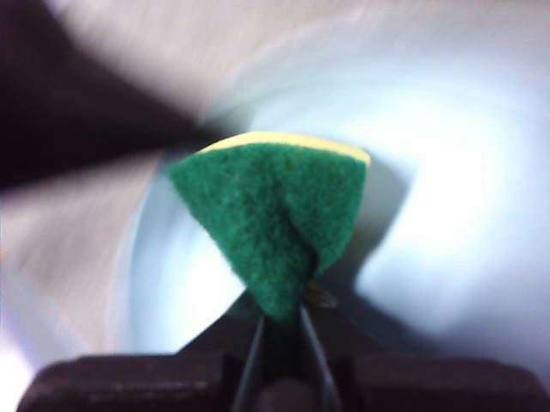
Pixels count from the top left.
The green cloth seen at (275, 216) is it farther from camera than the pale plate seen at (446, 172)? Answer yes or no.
No.
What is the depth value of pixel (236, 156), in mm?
Maybe 105 millimeters.
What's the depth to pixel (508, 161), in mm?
164 millimeters.
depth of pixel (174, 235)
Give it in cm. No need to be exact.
Its depth is about 22 centimeters.
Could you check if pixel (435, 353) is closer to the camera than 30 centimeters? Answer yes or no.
Yes.
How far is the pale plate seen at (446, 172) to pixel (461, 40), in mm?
Roughly 70 millimeters.
